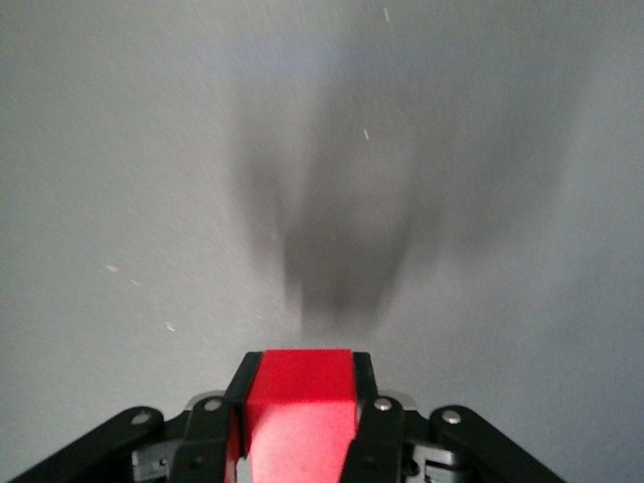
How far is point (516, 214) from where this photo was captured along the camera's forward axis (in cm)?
17.4

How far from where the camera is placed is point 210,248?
18.3 cm

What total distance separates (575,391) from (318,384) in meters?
0.154

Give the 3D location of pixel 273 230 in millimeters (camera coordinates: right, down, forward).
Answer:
(-24, -6, 180)

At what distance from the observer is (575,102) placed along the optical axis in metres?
0.159

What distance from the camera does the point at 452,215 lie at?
0.575 ft

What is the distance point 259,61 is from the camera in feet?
0.517

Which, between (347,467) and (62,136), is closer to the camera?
(347,467)

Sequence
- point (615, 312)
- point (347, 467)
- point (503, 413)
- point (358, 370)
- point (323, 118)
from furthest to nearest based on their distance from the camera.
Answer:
point (503, 413)
point (615, 312)
point (323, 118)
point (358, 370)
point (347, 467)

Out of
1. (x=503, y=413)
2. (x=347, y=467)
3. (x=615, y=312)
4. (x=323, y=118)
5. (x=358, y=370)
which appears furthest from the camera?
(x=503, y=413)

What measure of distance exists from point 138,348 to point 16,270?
2.72 inches

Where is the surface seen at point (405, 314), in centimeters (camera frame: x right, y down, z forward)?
(3.9, 3.5, 19.1)

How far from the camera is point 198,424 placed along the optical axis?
10.6 cm

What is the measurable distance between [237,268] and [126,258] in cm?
5.4

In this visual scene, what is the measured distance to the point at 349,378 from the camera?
13.2 centimetres

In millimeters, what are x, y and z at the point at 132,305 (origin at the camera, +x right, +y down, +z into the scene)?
(-95, 31, 192)

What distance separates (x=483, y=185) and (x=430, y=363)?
93 mm

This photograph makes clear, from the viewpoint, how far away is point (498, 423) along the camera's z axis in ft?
0.687

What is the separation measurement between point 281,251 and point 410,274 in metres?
0.062

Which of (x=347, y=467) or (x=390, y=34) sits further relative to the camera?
(x=390, y=34)

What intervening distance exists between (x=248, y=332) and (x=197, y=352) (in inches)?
1.16

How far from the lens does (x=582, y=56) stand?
154 millimetres
